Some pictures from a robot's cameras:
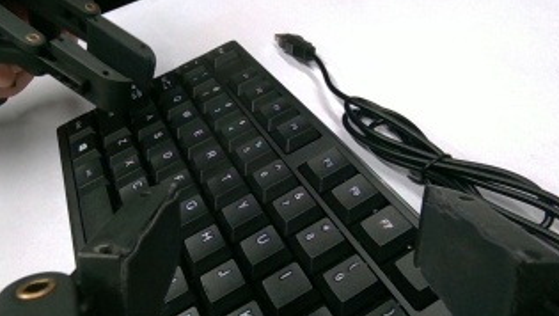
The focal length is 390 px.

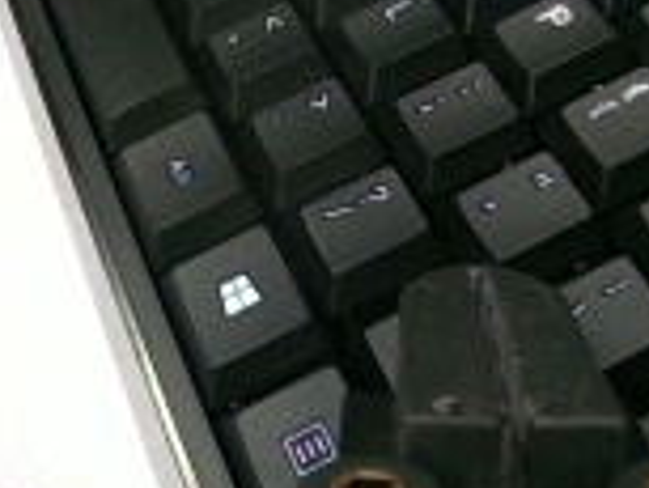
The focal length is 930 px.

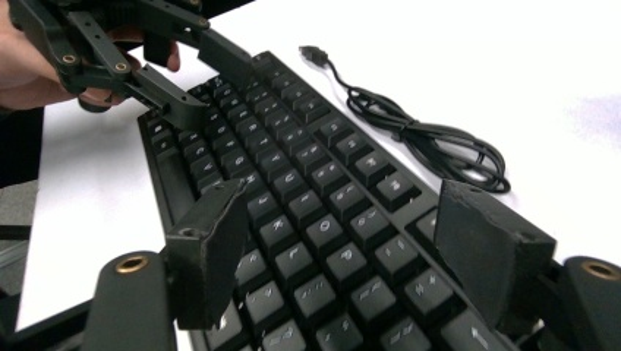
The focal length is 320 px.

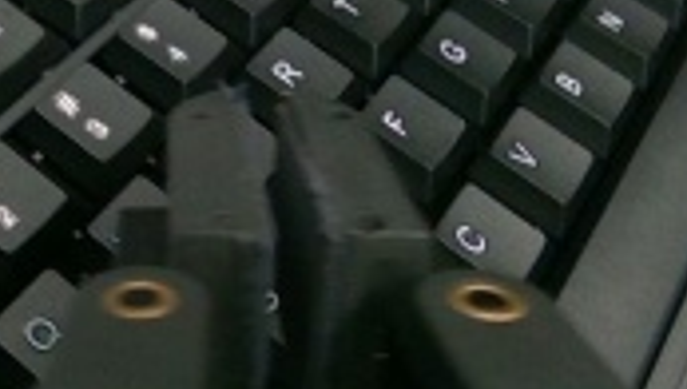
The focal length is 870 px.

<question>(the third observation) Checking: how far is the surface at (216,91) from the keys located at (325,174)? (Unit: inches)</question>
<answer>I get 5.4in.</answer>
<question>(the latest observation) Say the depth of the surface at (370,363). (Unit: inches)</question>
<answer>Somewhere near 3.0in.</answer>
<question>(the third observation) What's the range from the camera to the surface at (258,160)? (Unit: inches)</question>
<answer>Its depth is about 7.5in.</answer>
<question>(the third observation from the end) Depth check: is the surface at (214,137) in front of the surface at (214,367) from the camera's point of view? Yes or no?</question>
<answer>No</answer>
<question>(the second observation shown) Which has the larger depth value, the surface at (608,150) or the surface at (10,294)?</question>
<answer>The farther one is the surface at (10,294).</answer>
